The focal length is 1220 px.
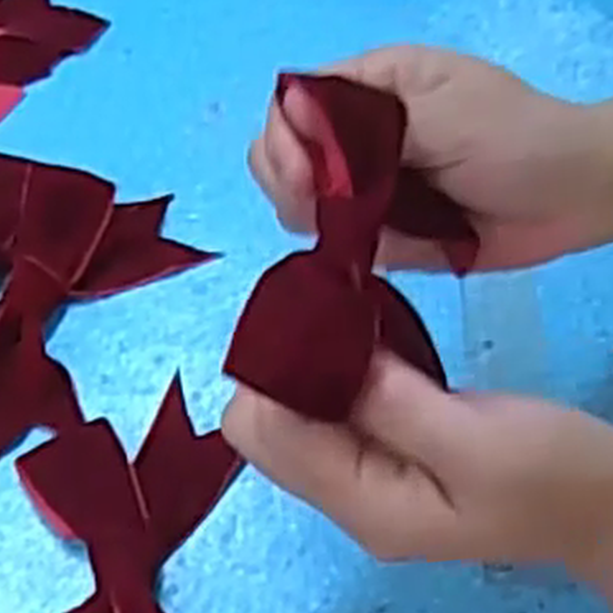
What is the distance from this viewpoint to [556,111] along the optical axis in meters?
0.41

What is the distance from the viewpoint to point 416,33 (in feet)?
2.11

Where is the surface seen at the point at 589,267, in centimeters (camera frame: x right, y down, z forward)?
(12.3, -1.7, 54.3)

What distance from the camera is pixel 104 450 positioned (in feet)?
1.54

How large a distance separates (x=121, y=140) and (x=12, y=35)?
0.10 metres

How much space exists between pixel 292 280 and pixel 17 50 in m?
0.34

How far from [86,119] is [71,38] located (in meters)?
0.07

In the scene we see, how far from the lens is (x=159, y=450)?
473 millimetres

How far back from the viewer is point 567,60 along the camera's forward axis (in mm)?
636

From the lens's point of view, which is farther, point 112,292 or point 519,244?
point 112,292

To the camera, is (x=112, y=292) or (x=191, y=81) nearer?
(x=112, y=292)

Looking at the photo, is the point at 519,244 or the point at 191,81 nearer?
the point at 519,244

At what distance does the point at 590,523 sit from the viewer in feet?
1.19

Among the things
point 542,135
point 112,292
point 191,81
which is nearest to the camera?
point 542,135

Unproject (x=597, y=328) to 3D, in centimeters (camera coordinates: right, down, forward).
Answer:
(12.2, 0.9, 52.4)

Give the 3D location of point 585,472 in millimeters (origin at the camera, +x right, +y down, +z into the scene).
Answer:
(79, 47, 358)

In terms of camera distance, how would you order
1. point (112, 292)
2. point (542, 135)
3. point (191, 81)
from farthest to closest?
point (191, 81), point (112, 292), point (542, 135)

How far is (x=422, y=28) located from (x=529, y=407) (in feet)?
1.10

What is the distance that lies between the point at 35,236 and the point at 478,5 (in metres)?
0.28

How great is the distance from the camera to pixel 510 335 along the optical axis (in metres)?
0.52

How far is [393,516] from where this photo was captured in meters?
0.35

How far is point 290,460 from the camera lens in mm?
360

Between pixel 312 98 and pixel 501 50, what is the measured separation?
29.2cm
